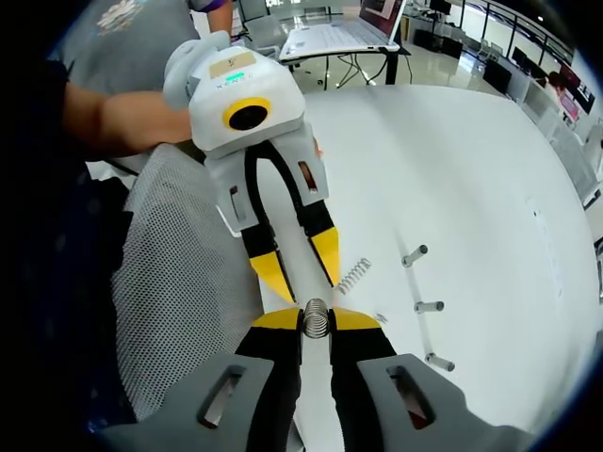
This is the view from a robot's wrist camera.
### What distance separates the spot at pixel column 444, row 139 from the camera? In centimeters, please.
33.1 centimeters

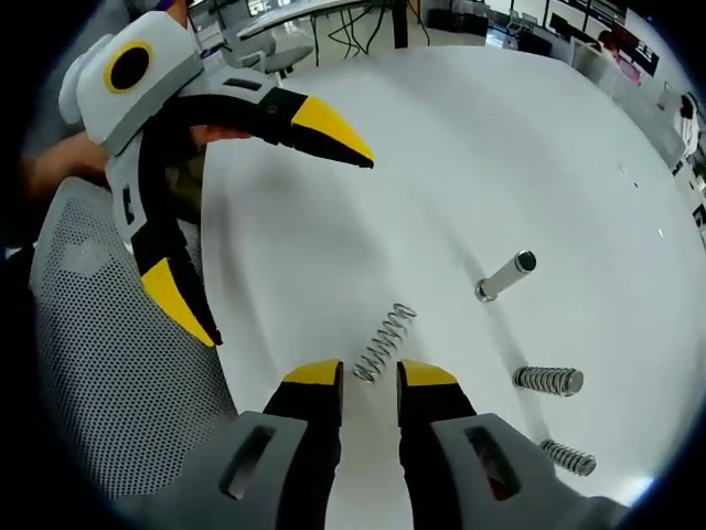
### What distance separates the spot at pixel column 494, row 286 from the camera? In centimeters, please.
12.0 centimeters

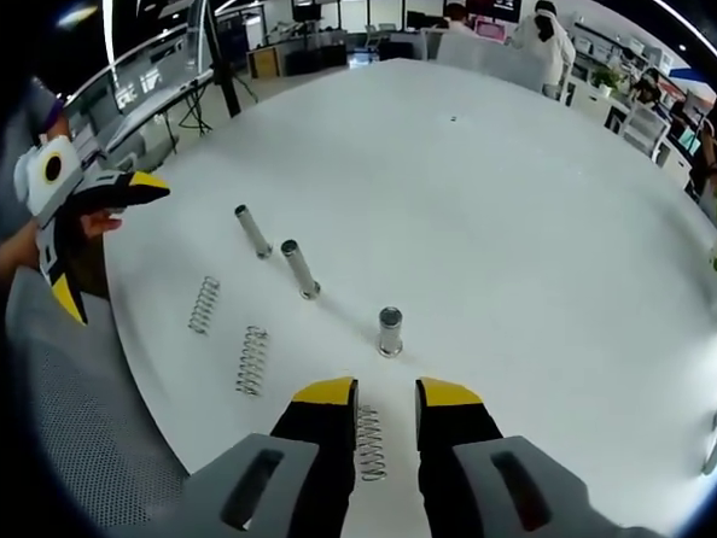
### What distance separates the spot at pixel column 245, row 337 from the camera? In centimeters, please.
18.4 centimeters

